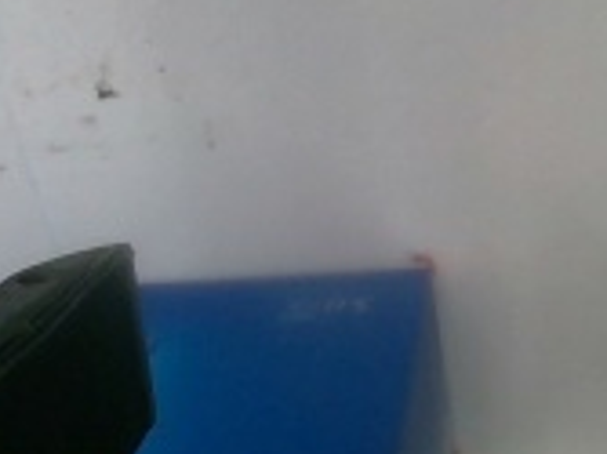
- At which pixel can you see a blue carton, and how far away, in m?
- (278, 394), 0.249 m
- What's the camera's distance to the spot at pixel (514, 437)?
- about 0.339 m
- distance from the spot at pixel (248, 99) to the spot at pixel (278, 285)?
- about 0.074 m
